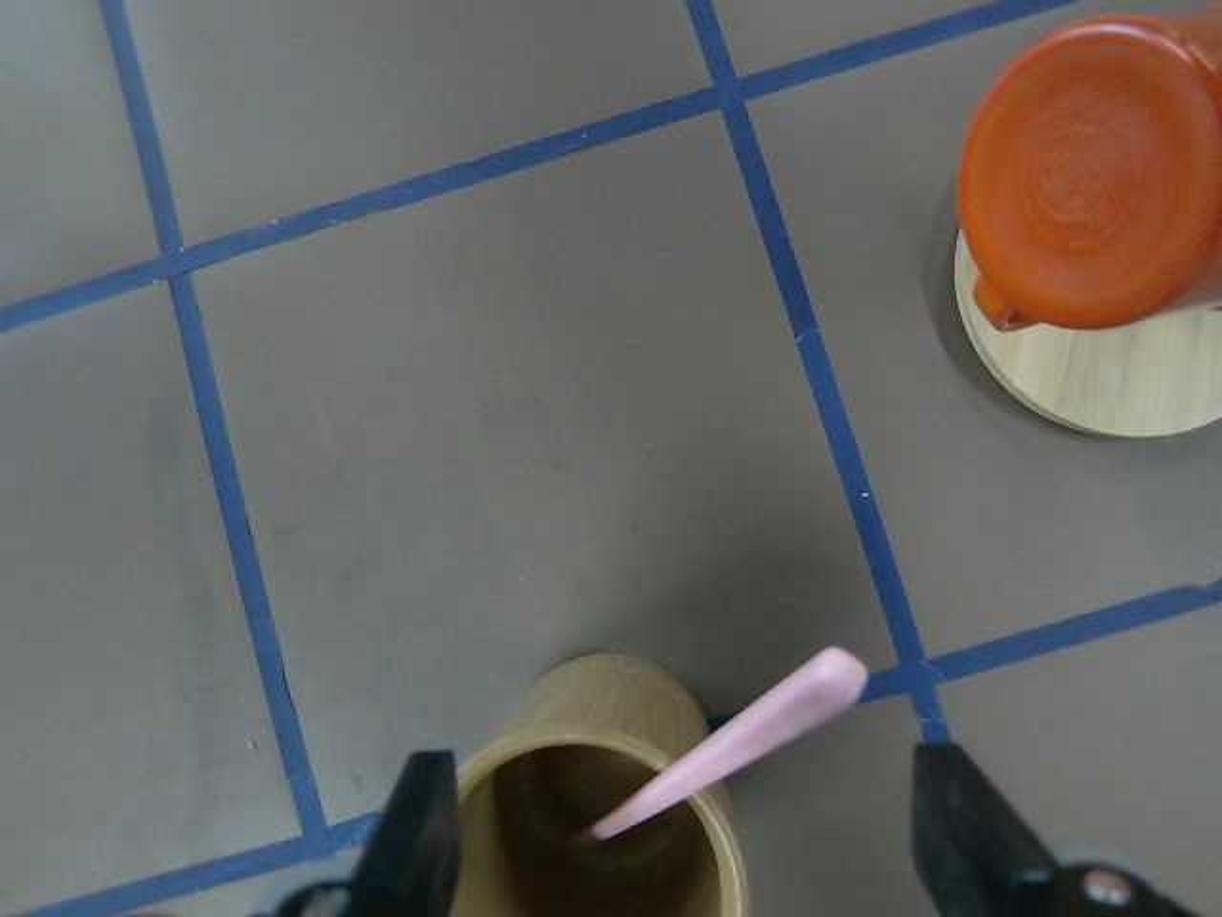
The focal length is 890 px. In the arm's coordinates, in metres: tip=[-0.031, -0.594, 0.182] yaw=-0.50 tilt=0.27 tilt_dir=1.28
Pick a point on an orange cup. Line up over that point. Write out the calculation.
Orange cup: pixel (1093, 153)
Going straight down, the gripper lands at: (679, 753)
Gap right in the picture ≈ 0.093 m
Gap up in the picture ≈ 0.125 m
Picture right, in the arm's axes = (cos(yaw), sin(yaw)) = (cos(-0.50), sin(-0.50)) = (0.878, -0.479)
Picture up, in the arm's axes = (-sin(yaw), cos(yaw)) = (0.479, 0.878)
Move = gap right × picture right + gap up × picture up = 0.093 × (0.878, -0.479) + 0.125 × (0.479, 0.878) = (0.142, 0.065) m
New position = tip + move = (-0.031, -0.594) + (0.142, 0.065) = (0.111, -0.529) m
Length of the move = √(0.142² + 0.065²) = 0.156 m
Lined up already (within 0.02 m)? 0.156 ≥ 0.02, so no
